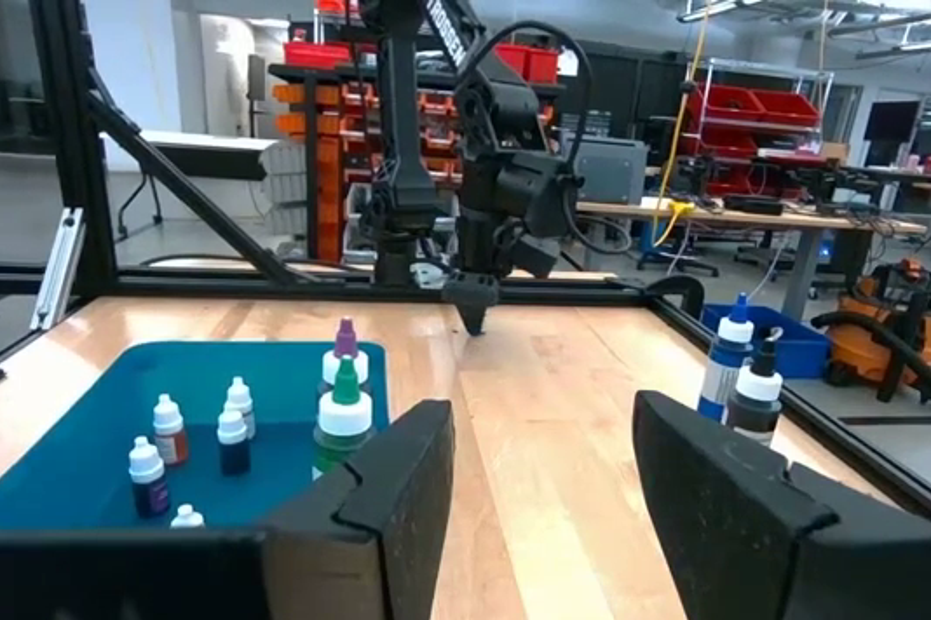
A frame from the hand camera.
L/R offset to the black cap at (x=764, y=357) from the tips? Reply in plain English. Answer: The sideways correction needed to align the end effector with the black cap at (x=764, y=357) is 177 mm right.
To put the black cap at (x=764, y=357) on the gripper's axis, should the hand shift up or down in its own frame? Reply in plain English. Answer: For pointing at the black cap at (x=764, y=357), the required vertical shift in gripper coordinates is down.
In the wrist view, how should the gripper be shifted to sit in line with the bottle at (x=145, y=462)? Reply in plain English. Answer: To line the gripper up with the bottle at (x=145, y=462), it should move 212 mm left and 139 mm down.
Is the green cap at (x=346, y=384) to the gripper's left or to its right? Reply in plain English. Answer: To center on the green cap at (x=346, y=384), the arm must translate left.
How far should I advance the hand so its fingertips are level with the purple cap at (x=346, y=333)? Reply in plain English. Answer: In the gripper's forward direction, the gap from the tips to the purple cap at (x=346, y=333) measures 224 mm.
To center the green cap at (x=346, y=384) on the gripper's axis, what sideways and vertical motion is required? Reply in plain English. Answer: To line the gripper up with the green cap at (x=346, y=384) in its own frame, it should move 86 mm left and 81 mm down.
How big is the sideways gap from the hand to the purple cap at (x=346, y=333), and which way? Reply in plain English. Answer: The left/right displacement of the purple cap at (x=346, y=333) relative to the tool tip is 98 mm left.
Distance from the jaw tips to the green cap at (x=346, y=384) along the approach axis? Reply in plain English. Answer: Moving straight along its axis, the tool tip reaches the level of the green cap at (x=346, y=384) after 168 mm.
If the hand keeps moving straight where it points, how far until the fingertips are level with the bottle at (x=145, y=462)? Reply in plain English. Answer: The bottle at (x=145, y=462) lies ahead of the gripper tips, along the gripper axis, by 180 mm.
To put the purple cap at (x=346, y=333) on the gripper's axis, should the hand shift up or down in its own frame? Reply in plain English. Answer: In gripper coordinates, the vertical direction toward the purple cap at (x=346, y=333) is down.
